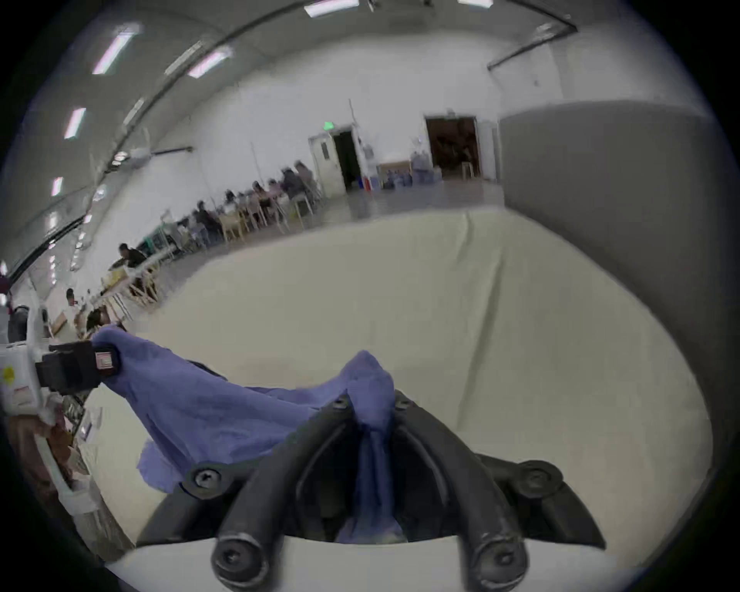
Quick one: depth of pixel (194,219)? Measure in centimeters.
446
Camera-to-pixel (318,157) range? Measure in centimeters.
582
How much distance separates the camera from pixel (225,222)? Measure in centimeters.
437
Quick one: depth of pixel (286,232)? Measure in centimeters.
379
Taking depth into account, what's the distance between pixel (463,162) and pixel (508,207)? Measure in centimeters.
671
